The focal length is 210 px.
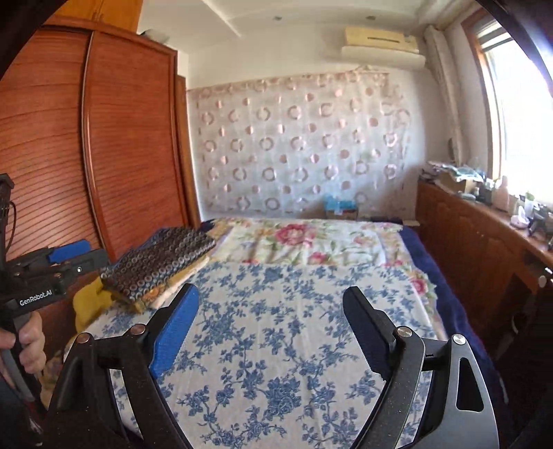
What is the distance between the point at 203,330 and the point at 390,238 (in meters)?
1.23

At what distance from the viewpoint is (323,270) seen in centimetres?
50.4

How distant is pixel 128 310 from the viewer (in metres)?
0.38

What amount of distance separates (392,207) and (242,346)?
215.4 centimetres

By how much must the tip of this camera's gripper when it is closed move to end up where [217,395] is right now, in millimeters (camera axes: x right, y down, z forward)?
(-74, 191, 87)

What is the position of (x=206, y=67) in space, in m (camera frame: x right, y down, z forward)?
(-0.746, -1.852, 1.843)

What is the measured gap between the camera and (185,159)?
1390 mm

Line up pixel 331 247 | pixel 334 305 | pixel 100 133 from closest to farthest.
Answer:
pixel 334 305
pixel 100 133
pixel 331 247

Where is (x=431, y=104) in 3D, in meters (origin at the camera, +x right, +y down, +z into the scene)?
(1.685, -1.296, 1.461)

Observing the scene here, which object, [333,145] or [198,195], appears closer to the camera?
[333,145]

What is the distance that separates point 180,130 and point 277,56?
136.4cm

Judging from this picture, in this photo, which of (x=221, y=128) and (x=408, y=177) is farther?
(x=221, y=128)

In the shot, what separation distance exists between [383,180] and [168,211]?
1.94 metres

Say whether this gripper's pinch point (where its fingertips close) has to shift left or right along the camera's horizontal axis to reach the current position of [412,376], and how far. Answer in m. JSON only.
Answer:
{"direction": "right", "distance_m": 0.046}

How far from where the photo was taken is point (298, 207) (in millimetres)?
2244

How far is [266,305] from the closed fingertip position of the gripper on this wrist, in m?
0.30

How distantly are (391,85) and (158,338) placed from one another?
95.00 inches

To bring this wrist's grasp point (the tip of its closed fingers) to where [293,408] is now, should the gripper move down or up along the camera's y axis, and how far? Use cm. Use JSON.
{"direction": "down", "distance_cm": 19.3}

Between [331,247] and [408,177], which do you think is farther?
[408,177]

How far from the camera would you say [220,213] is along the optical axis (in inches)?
97.69

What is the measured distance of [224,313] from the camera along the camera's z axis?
0.38m

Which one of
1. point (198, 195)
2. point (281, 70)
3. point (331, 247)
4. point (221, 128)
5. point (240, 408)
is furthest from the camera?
point (198, 195)

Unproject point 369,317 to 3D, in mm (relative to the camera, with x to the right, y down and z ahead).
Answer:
(44, 40, 81)

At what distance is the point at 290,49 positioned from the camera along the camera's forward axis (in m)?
1.62

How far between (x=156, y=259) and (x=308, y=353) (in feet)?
1.30

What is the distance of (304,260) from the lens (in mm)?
1058

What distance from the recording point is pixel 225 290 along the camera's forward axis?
1.488 feet
